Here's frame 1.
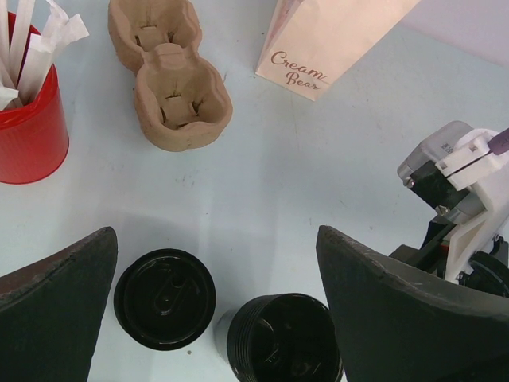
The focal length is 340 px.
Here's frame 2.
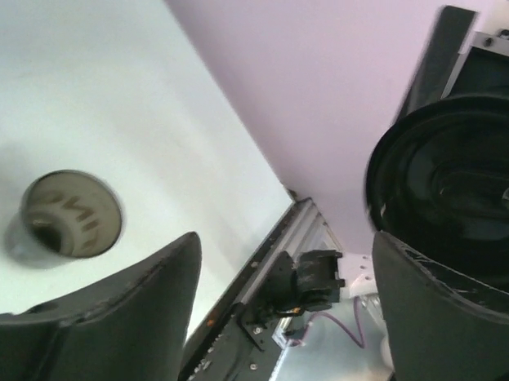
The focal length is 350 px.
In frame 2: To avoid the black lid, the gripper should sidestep left.
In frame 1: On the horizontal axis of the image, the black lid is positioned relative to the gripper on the left.
